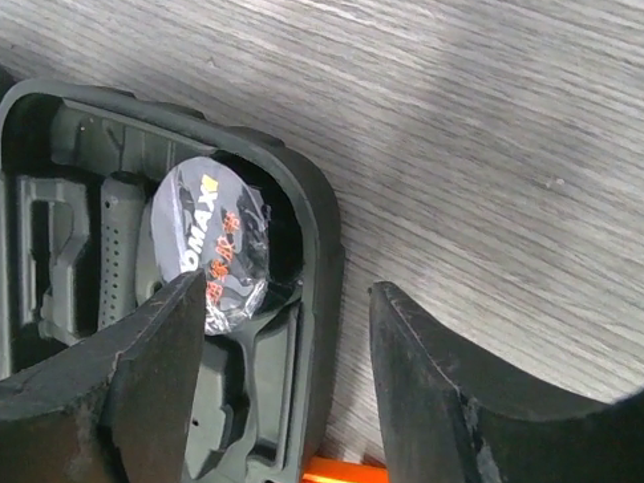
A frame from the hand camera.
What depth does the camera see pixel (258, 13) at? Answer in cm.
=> 18.3 cm
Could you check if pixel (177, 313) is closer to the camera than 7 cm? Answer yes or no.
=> no
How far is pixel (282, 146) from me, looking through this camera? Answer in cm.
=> 17.2 cm
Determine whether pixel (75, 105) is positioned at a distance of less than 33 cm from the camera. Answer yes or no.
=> yes
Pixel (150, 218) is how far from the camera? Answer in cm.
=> 19.8 cm
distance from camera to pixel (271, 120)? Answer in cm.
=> 19.1 cm
